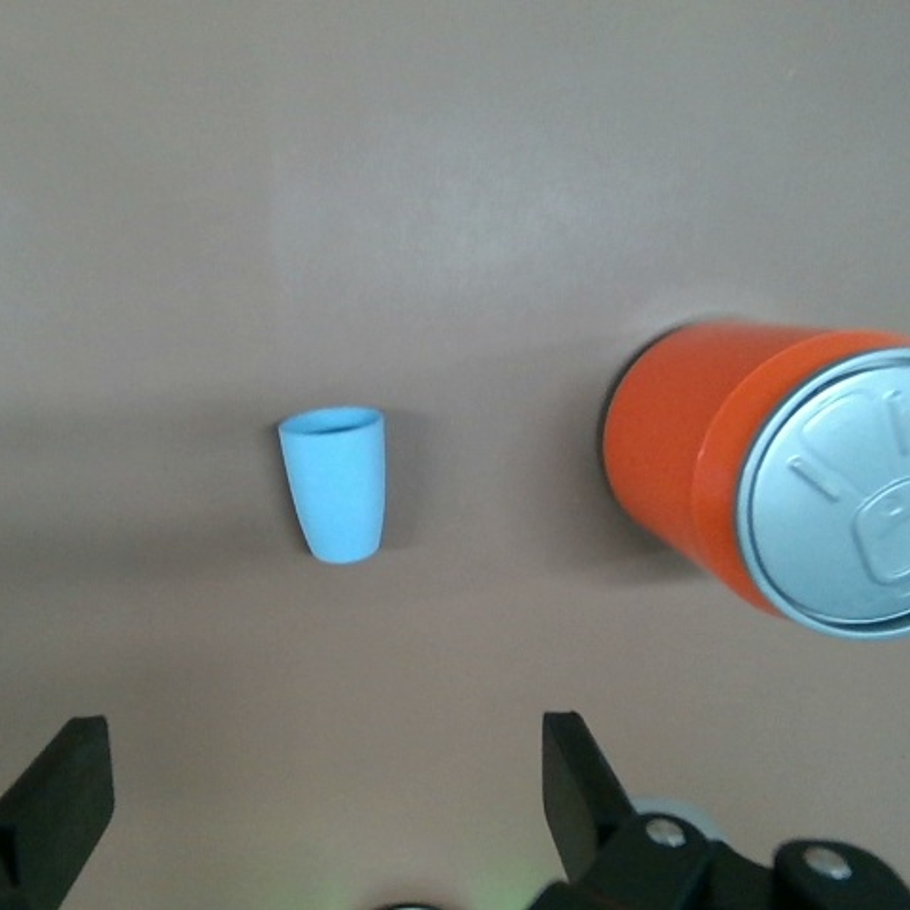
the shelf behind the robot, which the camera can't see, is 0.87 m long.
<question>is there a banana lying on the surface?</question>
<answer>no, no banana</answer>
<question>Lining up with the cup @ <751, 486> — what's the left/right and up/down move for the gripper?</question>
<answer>21.7 cm to the right / 1.7 cm up</answer>
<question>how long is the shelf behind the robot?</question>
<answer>the shelf is 0.87 m long.</answer>
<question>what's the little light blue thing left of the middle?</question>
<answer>it's a small light blue cup.</answer>
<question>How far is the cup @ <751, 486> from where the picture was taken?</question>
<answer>approx. 39.7 cm</answer>
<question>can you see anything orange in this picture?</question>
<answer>yes, there's an orange object on the right side.</answer>
